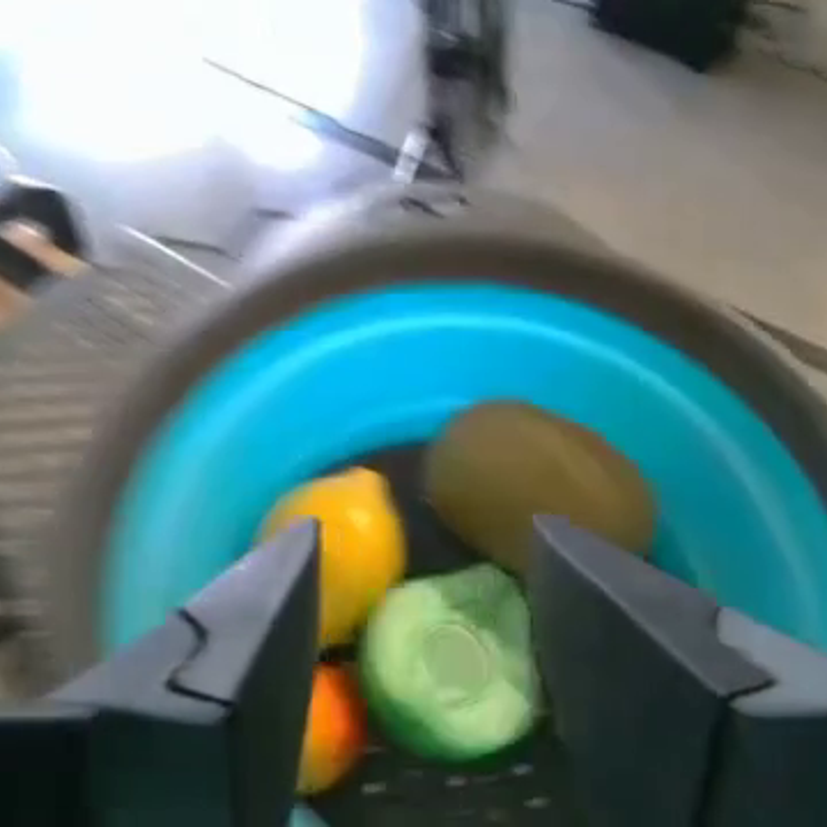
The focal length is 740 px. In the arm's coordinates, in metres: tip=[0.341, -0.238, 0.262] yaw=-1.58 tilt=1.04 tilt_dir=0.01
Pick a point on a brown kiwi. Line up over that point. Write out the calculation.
Brown kiwi: at (536, 469)
Spot straight below the gripper: (418, 733)
Offset right in the image ≈ 0.037 m
Offset up in the image ≈ 0.069 m
Image right, in the arm's axes = (cos(yaw), sin(yaw)) = (cos(-1.58), sin(-1.58)) = (-0.009, -1.000)
Image up, in the arm's axes = (-sin(yaw), cos(yaw)) = (1.000, -0.009)
Move = offset right × image right + offset up × image up = 0.037 × (-0.009, -1.000) + 0.069 × (1.000, -0.009) = (0.069, -0.038) m
Goal = tip + move = (0.341, -0.238) + (0.069, -0.038) = (0.410, -0.276) m
Distance to move = √(0.069² + (-0.038)²) = 0.079 m
Lined up before the move (within 0.02 m)? 0.079 ≥ 0.02, so no
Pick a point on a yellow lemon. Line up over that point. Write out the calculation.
Yellow lemon: at (348, 540)
Spot straight below the gripper: (418, 733)
Offset right in the image ≈ -0.017 m
Offset up in the image ≈ 0.051 m
Image right, in the arm's axes = (cos(yaw), sin(yaw)) = (cos(-1.58), sin(-1.58)) = (-0.009, -1.000)
Image up, in the arm's axes = (-sin(yaw), cos(yaw)) = (1.000, -0.009)
Move = offset right × image right + offset up × image up = -0.017 × (-0.009, -1.000) + 0.051 × (1.000, -0.009) = (0.051, 0.017) m
Goal = tip + move = (0.341, -0.238) + (0.051, 0.017) = (0.392, -0.221) m
Distance to move = √(0.051² + 0.017²) = 0.054 m
Lined up before the move (within 0.02 m)? 0.054 ≥ 0.02, so no
